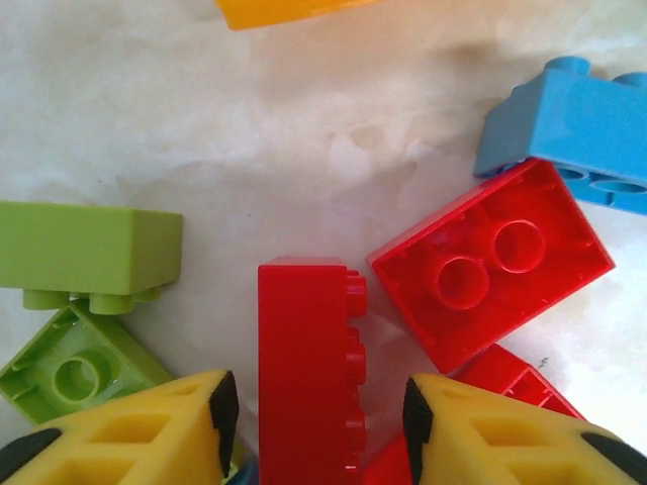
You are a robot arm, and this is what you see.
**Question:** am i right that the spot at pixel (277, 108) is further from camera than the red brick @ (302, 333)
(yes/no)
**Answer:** Yes

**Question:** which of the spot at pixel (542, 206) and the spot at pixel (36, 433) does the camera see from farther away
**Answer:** The spot at pixel (542, 206)

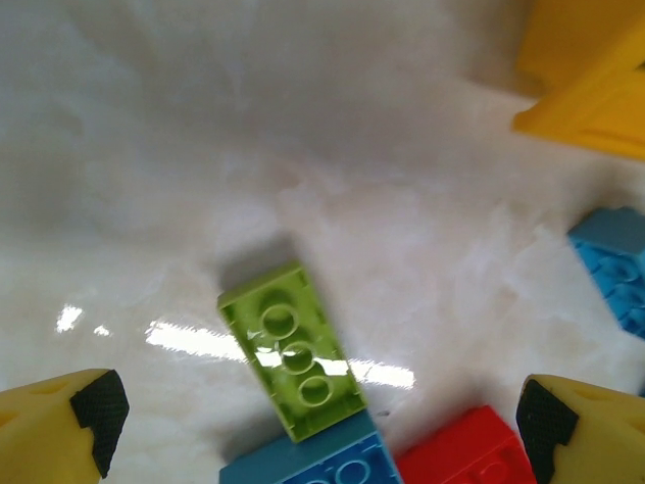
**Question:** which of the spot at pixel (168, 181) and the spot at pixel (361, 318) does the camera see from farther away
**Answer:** The spot at pixel (361, 318)

